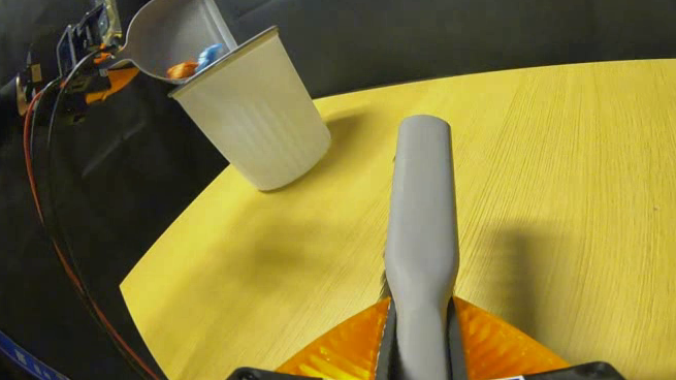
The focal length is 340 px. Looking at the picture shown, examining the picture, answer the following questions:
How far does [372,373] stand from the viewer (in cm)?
8.8

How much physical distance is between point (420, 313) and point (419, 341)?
12mm

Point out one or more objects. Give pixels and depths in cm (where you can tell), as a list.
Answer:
- yellow wooden table (637, 213)
- bin (260, 115)
- dustpan (172, 32)
- cable (59, 233)
- grey broom (420, 213): 13.9 cm

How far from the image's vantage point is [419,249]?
0.128 metres

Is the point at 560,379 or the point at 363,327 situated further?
the point at 363,327

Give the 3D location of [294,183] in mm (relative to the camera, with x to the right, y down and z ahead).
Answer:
(-68, -11, 512)

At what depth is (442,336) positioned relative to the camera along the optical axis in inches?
4.08

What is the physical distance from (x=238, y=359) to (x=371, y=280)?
0.565 feet

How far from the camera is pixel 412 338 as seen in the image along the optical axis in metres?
0.105

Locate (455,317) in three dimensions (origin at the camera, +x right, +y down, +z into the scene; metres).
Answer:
(0.042, 0.057, 0.114)

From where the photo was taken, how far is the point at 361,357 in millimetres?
97

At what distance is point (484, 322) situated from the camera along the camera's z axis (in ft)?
0.354

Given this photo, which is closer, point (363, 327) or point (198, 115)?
point (363, 327)

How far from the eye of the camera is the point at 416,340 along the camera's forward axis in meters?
0.103

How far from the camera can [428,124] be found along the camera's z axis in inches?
6.81

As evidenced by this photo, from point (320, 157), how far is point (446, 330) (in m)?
0.429

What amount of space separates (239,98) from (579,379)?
44.8 centimetres

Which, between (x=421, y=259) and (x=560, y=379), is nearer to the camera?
(x=560, y=379)
